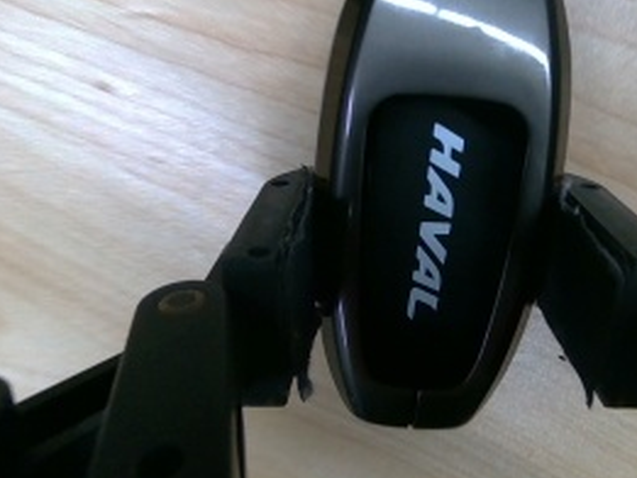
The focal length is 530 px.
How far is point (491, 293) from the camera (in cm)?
8.3
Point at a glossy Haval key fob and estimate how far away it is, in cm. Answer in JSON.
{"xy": [440, 137], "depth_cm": 7.6}
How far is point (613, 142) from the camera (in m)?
0.105
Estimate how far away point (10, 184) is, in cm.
10.9
